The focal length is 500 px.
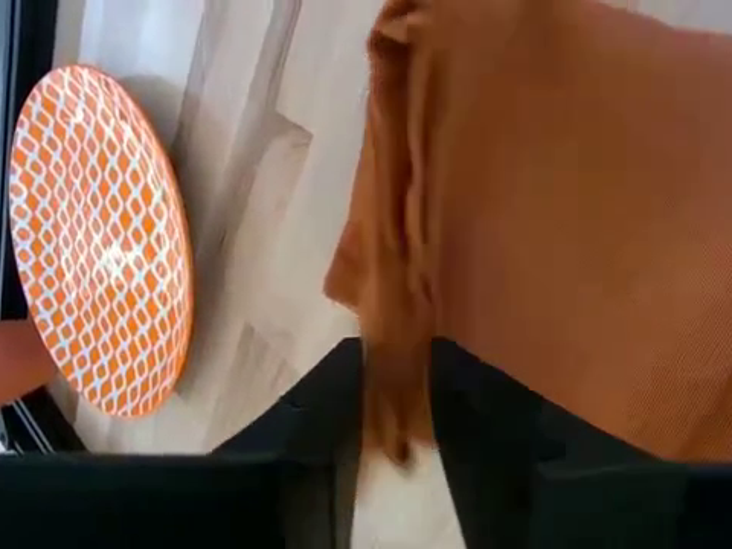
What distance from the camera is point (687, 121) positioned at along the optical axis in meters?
0.113

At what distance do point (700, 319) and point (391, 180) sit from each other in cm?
7.9

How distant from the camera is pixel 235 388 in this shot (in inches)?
8.53

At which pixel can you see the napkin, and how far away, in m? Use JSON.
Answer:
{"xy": [394, 400], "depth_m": 0.118}

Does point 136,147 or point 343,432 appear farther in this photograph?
point 136,147

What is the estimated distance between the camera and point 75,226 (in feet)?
0.913

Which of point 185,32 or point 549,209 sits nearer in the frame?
point 549,209

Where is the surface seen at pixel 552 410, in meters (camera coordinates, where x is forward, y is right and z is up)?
(0.072, 0.027, -0.020)

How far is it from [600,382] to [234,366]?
14.9cm

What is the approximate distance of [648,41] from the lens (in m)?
0.115

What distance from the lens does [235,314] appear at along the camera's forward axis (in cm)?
21.0

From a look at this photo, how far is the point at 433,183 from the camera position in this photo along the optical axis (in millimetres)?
138

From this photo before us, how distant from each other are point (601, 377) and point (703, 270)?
0.033 meters

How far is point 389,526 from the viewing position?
7.13 inches

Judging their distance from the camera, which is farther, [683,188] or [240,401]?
[240,401]

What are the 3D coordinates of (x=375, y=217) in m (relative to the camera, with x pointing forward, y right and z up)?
(0.134, 0.002, 0.015)

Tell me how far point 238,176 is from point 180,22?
0.244 ft

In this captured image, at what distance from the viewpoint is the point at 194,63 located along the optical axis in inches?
8.09
